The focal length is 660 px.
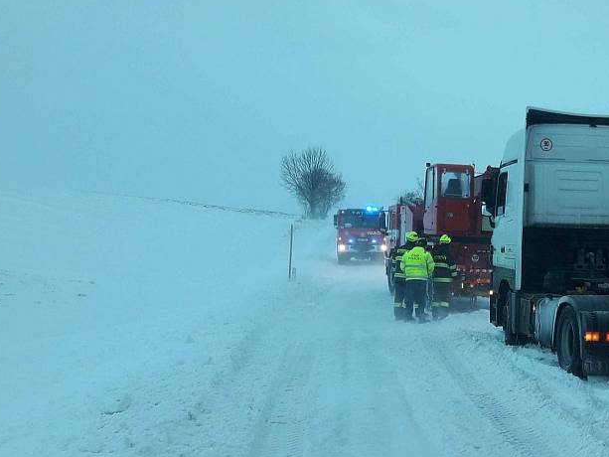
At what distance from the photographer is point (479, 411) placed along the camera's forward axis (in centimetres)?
668

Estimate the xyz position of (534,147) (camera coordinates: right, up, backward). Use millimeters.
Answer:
(3608, 1265, -10240)

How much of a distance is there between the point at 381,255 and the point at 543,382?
2526 cm

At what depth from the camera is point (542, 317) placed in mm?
9463

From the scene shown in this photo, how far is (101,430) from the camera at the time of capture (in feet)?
18.8

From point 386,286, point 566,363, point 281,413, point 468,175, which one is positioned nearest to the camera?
point 281,413

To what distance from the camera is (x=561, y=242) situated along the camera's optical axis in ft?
33.5

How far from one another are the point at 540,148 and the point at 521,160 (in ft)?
1.23

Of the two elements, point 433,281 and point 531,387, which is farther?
point 433,281

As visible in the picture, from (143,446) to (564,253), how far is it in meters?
7.47

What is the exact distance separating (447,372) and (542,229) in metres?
3.03

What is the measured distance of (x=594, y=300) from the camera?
8.07 m

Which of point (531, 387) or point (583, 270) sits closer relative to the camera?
point (531, 387)

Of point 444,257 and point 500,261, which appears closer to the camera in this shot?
point 500,261

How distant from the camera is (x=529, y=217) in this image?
1017 cm

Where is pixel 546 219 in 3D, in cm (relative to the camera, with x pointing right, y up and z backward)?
(377, 15, -1014)

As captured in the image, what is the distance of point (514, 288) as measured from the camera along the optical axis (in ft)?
34.5

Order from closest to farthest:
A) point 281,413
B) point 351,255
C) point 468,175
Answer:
point 281,413
point 468,175
point 351,255

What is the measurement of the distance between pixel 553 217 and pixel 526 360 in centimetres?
231

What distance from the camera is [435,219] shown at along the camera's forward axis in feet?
54.2

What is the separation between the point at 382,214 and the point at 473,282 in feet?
40.9

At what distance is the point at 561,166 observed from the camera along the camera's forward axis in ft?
33.3

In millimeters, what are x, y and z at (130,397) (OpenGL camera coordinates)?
(-1765, -1723, -6656)
